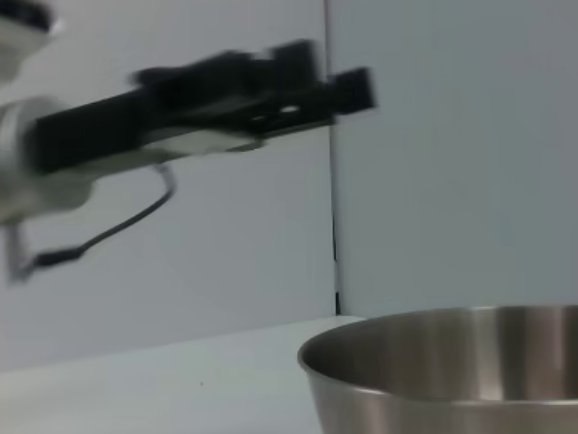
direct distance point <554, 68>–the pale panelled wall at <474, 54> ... 9.6 cm
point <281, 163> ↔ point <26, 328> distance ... 32.2 cm
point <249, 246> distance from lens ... 100.9 cm
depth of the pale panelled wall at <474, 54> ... 86.1 cm
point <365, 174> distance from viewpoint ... 101.6 cm
